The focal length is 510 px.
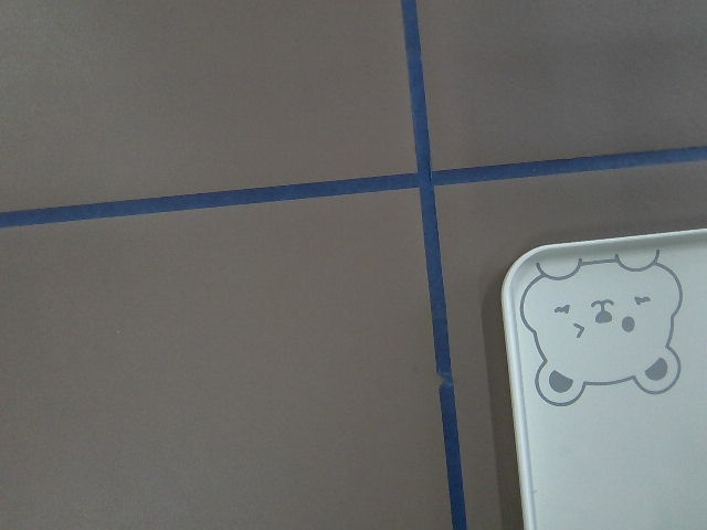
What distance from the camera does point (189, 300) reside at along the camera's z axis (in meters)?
0.340

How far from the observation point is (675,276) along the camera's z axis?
13.76 inches

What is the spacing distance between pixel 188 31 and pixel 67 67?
0.082m

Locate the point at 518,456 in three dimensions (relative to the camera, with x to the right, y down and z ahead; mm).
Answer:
(109, 126, 342)

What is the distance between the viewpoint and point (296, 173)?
341mm

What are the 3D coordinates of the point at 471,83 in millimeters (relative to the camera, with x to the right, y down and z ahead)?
(79, -124, 345)

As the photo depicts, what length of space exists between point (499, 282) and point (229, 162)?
0.198 metres

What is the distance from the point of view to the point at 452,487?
1.139ft

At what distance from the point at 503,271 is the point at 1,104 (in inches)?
13.74

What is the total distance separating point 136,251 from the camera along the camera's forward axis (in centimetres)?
33.8

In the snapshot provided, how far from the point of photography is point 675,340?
1.148 ft

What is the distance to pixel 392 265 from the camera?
34.4 centimetres

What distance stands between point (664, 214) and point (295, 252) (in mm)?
253

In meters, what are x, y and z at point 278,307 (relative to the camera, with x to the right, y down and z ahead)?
(-0.050, 0.026, 0.342)

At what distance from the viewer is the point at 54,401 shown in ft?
1.107

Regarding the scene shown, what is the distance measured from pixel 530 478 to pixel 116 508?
0.907 ft

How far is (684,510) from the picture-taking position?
1.148 feet

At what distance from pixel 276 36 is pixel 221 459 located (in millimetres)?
283
